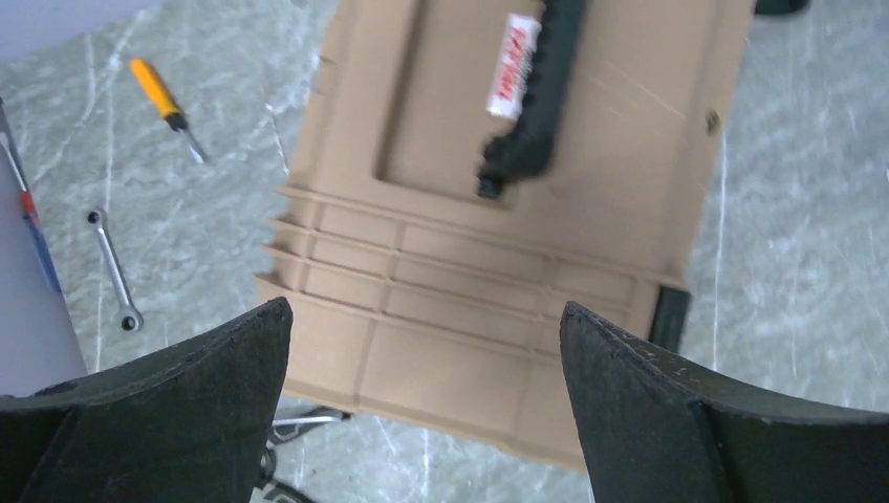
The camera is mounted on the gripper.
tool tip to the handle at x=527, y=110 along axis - 93mm
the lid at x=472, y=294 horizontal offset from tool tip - right 21mm
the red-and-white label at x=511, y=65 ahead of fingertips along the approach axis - 167mm
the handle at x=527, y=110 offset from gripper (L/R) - right 42mm
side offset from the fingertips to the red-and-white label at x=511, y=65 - right 43mm
